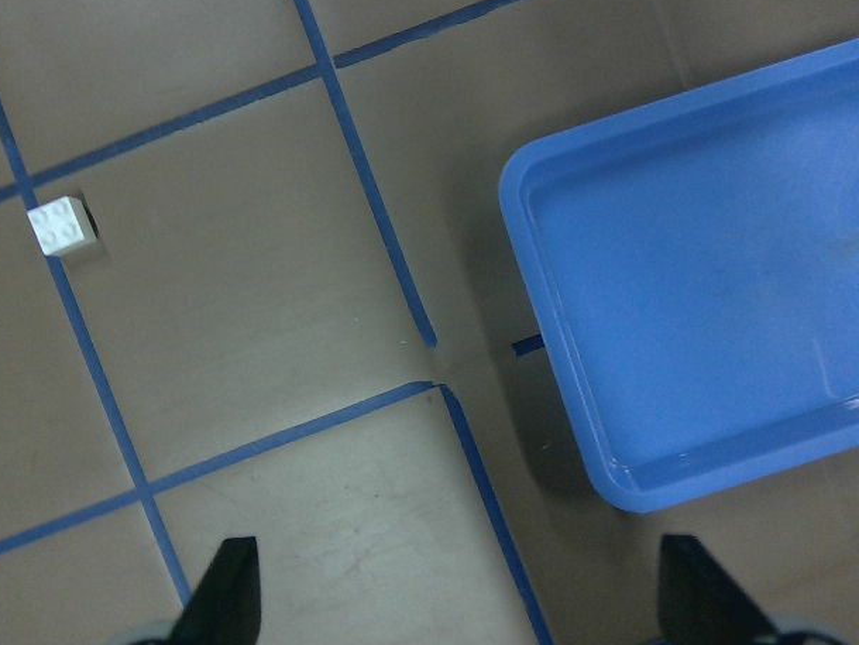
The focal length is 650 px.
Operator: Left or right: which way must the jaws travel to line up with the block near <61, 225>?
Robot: Aligning the TCP with the block near <61, 225> requires a shift to the left.
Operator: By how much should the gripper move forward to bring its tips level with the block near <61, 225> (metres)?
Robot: Measured along the approach axis, the fingertips are short of the block near <61, 225> by 0.320 metres.
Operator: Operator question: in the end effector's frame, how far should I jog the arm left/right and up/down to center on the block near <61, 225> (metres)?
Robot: The sideways and vertical offset from the gripper's axis to the block near <61, 225> is 0.265 metres to the left and 0.085 metres up.
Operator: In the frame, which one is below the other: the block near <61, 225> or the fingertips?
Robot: The fingertips appear below the block near <61, 225> in the frame.
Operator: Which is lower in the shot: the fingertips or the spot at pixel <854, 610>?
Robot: The spot at pixel <854, 610> is lower in the shot.
